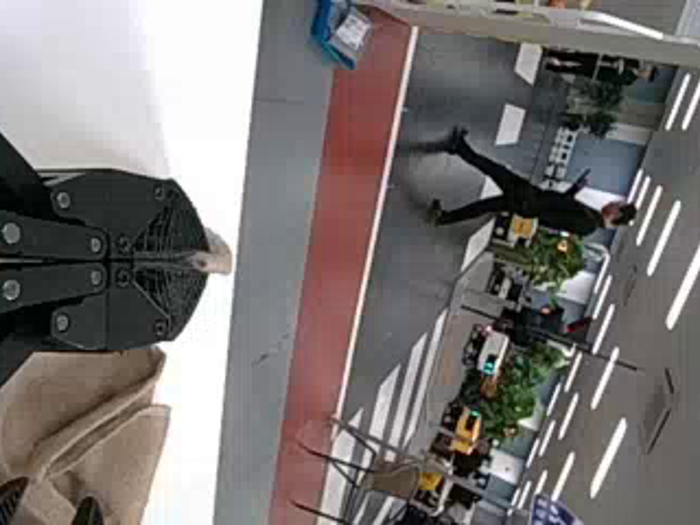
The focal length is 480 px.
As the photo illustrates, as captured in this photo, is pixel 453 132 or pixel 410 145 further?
pixel 453 132

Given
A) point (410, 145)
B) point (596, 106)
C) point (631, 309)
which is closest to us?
point (410, 145)

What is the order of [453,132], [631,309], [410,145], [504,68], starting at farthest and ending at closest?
[631,309]
[504,68]
[453,132]
[410,145]

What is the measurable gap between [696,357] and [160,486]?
5353 millimetres

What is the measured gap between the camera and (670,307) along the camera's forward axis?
5873 mm

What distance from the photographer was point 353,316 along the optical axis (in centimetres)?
343.1

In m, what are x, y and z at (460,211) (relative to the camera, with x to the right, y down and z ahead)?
(1.216, -0.566, 5.171)

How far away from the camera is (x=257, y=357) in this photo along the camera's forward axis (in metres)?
2.371

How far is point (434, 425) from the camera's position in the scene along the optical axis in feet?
29.079

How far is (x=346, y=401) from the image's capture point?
389.8 cm

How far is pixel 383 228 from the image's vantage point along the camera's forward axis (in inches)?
135.59

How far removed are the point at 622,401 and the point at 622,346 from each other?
1.422m

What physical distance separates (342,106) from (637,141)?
12169 mm

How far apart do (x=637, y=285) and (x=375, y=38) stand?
7.730 meters

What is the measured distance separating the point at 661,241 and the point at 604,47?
21.992ft

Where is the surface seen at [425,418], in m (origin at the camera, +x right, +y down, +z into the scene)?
(1.249, 2.579, 7.778)

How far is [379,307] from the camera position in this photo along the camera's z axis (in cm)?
394.8

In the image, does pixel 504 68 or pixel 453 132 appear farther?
pixel 504 68

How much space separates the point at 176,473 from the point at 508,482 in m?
12.849

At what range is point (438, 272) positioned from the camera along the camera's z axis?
554.5 centimetres

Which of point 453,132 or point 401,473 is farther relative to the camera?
point 453,132

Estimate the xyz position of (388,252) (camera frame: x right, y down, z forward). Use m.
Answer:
(0.302, -0.078, 3.714)

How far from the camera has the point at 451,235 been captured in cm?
556.3
